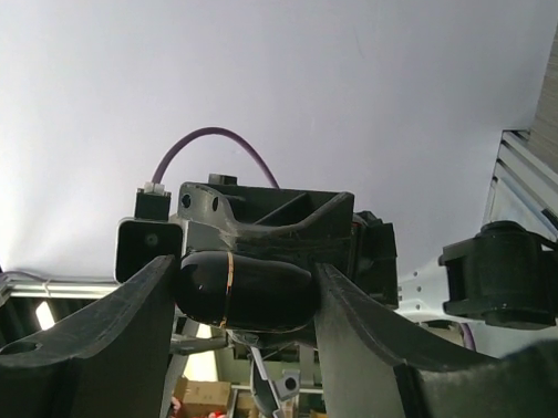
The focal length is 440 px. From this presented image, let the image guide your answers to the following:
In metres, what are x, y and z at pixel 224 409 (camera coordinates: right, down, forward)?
(-0.460, 1.685, 3.561)

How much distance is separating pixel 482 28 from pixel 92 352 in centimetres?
65.4

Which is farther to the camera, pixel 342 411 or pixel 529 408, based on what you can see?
pixel 342 411

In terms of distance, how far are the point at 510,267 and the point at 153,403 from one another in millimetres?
346

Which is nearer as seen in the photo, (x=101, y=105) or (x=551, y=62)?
(x=551, y=62)

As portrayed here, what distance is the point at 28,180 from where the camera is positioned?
74.4 centimetres

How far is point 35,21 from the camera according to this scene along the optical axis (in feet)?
2.004

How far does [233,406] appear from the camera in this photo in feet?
11.746

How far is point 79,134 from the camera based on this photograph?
0.694m

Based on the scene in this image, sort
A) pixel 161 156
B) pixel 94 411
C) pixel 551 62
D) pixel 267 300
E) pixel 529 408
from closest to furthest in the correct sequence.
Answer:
pixel 529 408, pixel 94 411, pixel 267 300, pixel 551 62, pixel 161 156

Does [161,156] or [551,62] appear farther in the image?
[161,156]

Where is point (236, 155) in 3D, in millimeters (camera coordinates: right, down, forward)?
(-70, -87, 707)

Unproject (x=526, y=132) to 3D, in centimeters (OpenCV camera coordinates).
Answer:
(35.2, -10.9, 63.8)

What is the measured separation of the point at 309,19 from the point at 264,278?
54.7cm

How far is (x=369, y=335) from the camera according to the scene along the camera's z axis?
83mm

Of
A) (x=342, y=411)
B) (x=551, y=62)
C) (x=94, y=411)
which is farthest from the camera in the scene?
(x=551, y=62)

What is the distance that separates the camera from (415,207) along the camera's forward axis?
2.398ft

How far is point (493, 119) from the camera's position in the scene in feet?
2.132

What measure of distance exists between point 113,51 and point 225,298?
0.608m

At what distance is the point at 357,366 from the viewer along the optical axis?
84 mm

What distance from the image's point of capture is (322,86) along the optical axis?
2.105ft

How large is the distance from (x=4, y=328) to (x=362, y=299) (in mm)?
3201

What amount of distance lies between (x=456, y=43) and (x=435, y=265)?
0.337 m
